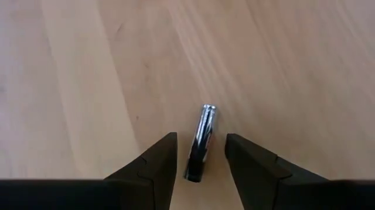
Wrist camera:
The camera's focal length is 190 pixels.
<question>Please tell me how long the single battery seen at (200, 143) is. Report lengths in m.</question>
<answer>I'd put the single battery seen at (200, 143) at 0.040 meters.</answer>
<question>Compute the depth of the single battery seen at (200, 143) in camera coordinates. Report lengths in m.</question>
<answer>About 0.097 meters from the camera.</answer>
